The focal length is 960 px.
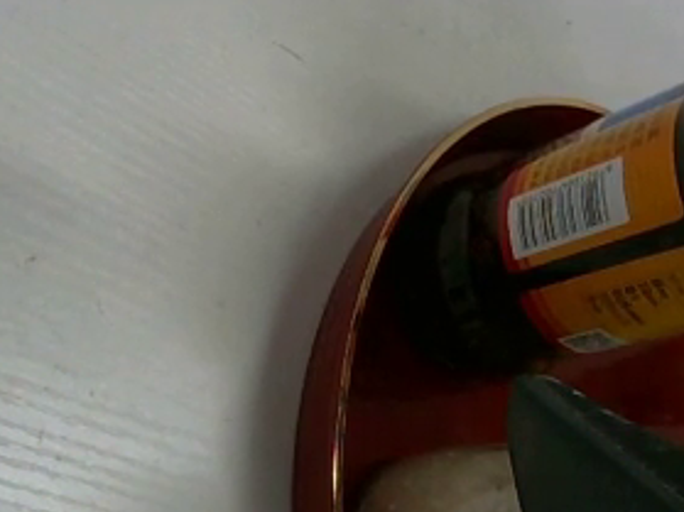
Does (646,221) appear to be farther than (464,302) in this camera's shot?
No

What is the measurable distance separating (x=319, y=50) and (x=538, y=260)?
0.333 feet

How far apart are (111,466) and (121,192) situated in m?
0.070

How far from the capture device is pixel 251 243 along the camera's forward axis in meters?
0.267

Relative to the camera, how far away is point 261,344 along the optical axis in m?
0.260

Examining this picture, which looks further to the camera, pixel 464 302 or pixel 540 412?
pixel 464 302

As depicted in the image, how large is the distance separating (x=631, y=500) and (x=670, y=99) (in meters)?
0.170

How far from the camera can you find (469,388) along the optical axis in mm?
307

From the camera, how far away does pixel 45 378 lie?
213 millimetres

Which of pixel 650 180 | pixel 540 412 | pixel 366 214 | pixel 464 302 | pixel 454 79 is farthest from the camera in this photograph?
pixel 454 79

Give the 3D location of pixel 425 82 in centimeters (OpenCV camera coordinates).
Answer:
(2.8, -6.1, 34.1)

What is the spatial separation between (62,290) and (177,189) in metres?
0.047

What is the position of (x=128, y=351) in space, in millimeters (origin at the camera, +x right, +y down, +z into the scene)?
(-52, 23, 230)

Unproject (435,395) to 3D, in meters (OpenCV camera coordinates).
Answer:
(0.028, 0.043, 0.296)

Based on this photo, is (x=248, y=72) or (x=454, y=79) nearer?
(x=248, y=72)

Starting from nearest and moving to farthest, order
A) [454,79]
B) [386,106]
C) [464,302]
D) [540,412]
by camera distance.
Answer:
1. [540,412]
2. [464,302]
3. [386,106]
4. [454,79]

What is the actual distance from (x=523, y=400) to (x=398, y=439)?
0.459 ft

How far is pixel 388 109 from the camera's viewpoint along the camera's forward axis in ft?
1.060

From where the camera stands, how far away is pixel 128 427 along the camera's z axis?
22.5cm

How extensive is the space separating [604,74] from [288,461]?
0.836 ft

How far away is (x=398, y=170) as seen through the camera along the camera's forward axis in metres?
0.318

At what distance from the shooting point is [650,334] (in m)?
0.256

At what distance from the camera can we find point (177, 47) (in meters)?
0.267
